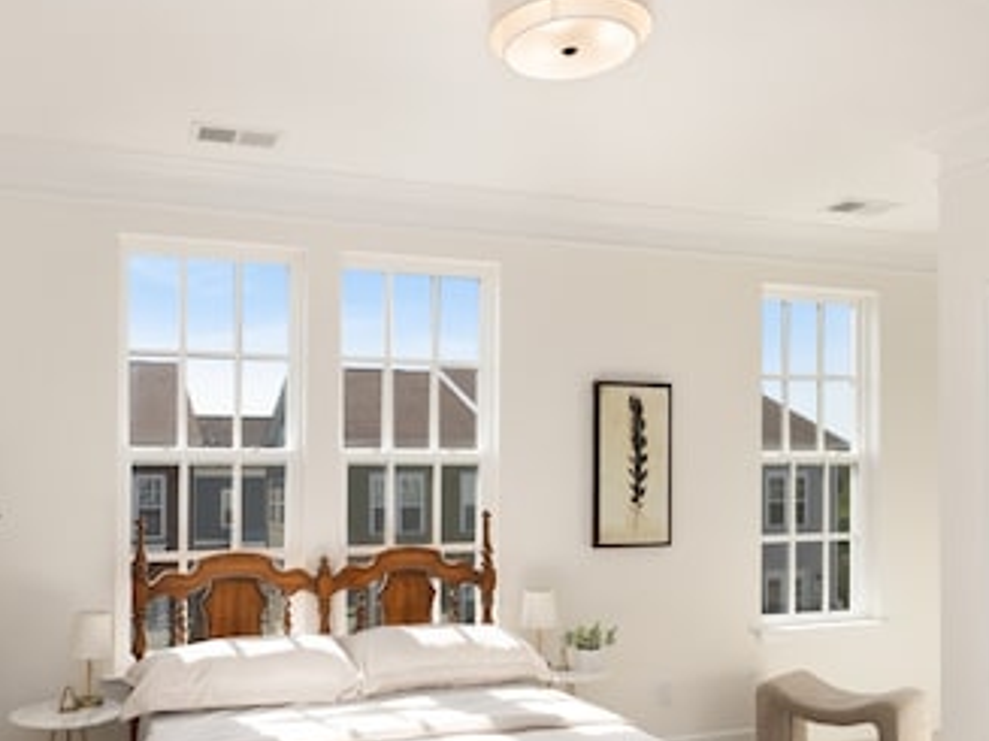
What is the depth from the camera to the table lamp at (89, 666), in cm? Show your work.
Opposite edges: (97, 609), (80, 709)
Actual size across the line of sight: about 39.3 cm
Size in the image = sqrt((97 - 80)^2 + (709 - 609)^2) = 101 px
Focal length: about 920 px
Distance = focal length * actual size / size in the image = 920 * 39.3 / 101 = 358.0 cm
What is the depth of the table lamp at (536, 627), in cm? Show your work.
Opposite edges: (550, 590), (550, 666)
Actual size across the line of sight: about 35.3 cm
Size in the image = 666 - 590 = 76 px
Distance = focal length * actual size / size in the image = 920 * 35.3 / 76 = 427.3 cm
